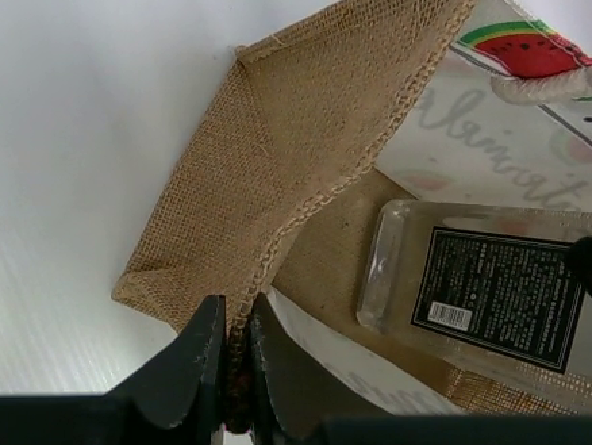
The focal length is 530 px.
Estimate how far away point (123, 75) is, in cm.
24.3
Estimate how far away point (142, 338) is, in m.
0.250
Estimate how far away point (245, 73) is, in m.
0.259
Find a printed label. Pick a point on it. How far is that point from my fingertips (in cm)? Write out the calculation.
Where the fingertips would meet: pixel (234, 307), depth ≈ 14.9 cm
Printed label: pixel (504, 295), depth ≈ 23.4 cm
Forward = object depth - fingertip depth = 23.4 - 14.9 = 8.5 cm
Right of the fingertips ≈ 12.1 cm
Down from the fingertips ≈ 0.6 cm
Total distance = sqrt(forward^2 + right^2 + down^2) = sqrt(8.5^2 + 12.1^2 + 0.6^2) = 14.8 cm
